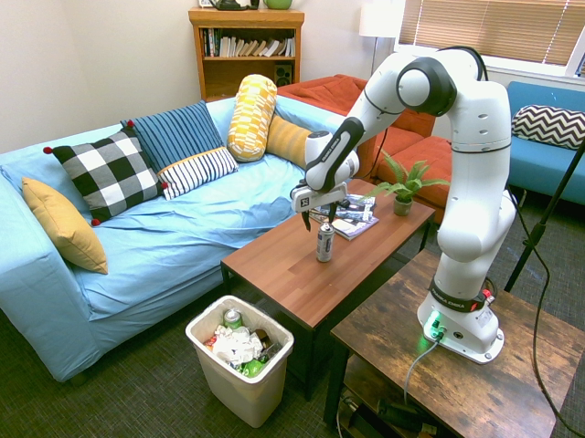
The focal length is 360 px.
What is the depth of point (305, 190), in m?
1.169
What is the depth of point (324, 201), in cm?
121.7
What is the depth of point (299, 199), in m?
1.167
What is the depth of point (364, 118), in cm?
86.6
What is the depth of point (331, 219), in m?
1.287
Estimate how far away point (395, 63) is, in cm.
77.5
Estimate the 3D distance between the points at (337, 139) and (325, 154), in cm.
5.8
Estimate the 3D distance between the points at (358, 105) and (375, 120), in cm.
5.6
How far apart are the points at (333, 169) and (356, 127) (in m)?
0.133
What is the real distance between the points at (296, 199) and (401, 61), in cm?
52.5
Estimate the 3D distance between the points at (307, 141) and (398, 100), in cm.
33.5
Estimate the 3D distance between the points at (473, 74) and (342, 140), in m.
0.312
